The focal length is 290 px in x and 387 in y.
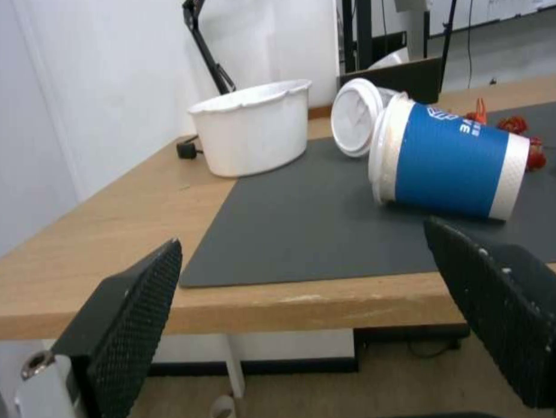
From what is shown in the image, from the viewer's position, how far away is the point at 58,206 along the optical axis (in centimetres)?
86.7

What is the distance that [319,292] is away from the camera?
8.97 inches

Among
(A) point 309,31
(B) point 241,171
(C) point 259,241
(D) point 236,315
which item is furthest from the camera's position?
(A) point 309,31

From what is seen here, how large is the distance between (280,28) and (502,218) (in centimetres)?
64.9

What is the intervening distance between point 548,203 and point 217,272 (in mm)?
317

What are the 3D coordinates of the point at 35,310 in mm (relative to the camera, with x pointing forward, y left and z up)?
(256, 218, -68)

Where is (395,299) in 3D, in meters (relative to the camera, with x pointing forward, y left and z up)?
(0.214, -0.086, -0.050)

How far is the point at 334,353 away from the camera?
3.691ft

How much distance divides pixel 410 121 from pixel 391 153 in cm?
2.8

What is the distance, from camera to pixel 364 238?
0.28 metres

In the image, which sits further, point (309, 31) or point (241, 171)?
point (309, 31)

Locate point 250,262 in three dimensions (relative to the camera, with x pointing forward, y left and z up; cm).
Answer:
(27.2, 2.5, -3.8)

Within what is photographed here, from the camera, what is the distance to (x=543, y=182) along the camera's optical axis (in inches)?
12.08

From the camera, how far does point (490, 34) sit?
2183 millimetres

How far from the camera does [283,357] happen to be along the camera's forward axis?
45.07 inches

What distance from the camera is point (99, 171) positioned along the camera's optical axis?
0.91 metres

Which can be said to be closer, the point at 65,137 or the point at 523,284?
the point at 523,284

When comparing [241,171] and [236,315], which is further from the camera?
[241,171]

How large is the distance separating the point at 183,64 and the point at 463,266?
84.0 centimetres

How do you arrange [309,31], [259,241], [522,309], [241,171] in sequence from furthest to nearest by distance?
1. [309,31]
2. [241,171]
3. [259,241]
4. [522,309]

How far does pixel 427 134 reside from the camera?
26.7 centimetres

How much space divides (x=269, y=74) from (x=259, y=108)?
0.41 metres

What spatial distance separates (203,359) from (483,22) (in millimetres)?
2478
